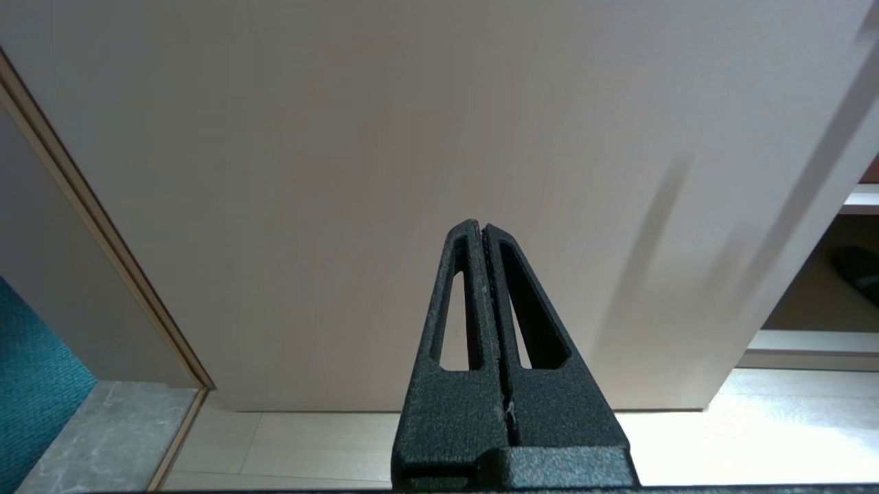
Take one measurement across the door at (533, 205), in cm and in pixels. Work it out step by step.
Actual size ≈ 93.2 cm
Edge pixels: (104, 205), (838, 205)
Size in pixels = 838 − 104 = 734 px
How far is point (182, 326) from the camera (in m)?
0.72
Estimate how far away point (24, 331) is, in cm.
106.8
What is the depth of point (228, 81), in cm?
47.0
